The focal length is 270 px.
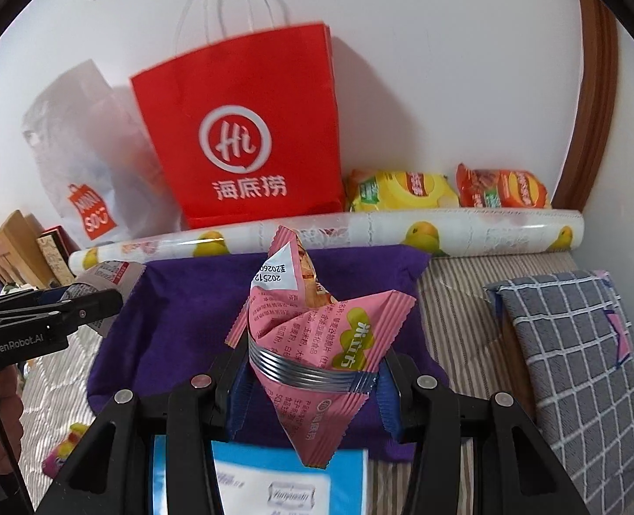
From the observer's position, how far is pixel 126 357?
231 millimetres

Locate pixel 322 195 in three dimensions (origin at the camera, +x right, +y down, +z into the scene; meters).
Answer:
(0.007, -0.075, 0.317)

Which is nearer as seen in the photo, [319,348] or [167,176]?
[319,348]

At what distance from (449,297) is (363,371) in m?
0.239

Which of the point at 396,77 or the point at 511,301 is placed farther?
the point at 396,77

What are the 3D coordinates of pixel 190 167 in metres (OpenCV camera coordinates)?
(-0.157, -0.113, 0.295)

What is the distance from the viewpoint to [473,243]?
0.938 feet

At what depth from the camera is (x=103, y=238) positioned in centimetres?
33.0

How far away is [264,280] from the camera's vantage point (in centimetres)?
12.0

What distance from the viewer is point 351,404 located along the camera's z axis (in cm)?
8.5

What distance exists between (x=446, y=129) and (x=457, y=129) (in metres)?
0.020

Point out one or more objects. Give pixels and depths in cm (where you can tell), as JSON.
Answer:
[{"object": "red paper bag", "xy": [247, 139], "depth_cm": 26.7}, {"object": "blue-white pack", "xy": [282, 489], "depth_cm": 11.7}, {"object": "duck-print roll", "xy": [461, 230], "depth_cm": 28.1}, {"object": "grey checked cloth", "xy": [571, 357]}, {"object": "purple cloth", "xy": [187, 313], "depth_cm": 29.1}, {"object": "pink snack packet", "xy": [322, 331], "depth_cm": 8.4}]

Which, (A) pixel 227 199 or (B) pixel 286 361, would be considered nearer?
(B) pixel 286 361

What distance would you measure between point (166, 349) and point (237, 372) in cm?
23.9

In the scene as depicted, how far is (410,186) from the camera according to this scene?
35.2 centimetres

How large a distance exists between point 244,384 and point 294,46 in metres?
0.269

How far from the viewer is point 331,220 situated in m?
0.297

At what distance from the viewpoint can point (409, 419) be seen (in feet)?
0.202
